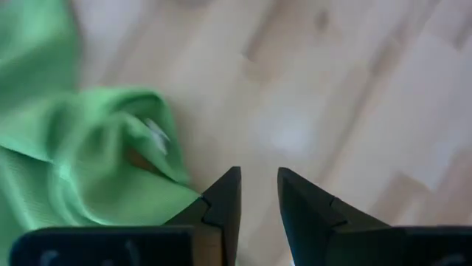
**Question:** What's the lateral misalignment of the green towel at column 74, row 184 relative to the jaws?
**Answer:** 12 cm to the left

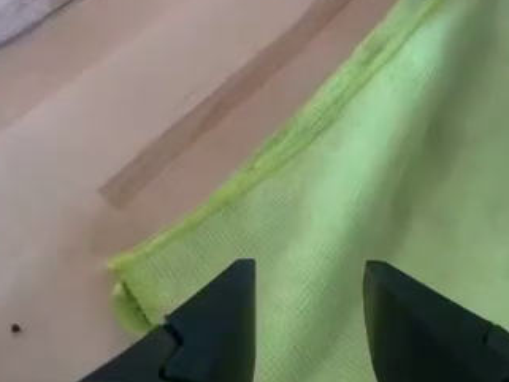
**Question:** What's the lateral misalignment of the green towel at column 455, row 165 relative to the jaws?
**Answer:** 7 cm to the right

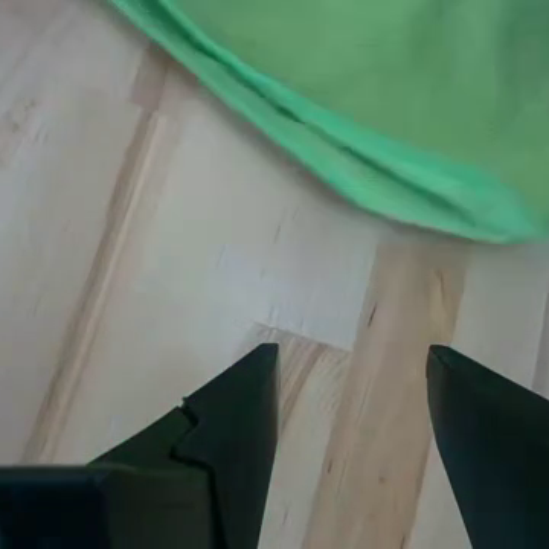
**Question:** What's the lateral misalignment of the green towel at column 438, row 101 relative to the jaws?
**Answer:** 5 cm to the right

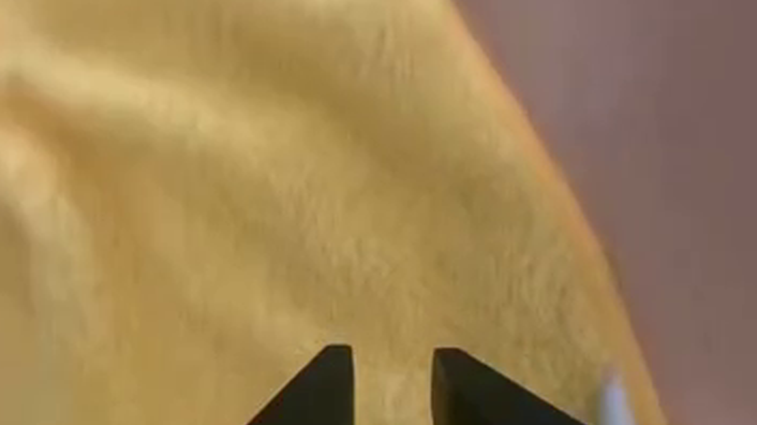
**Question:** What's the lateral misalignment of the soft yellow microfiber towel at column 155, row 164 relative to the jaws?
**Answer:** 5 cm to the left

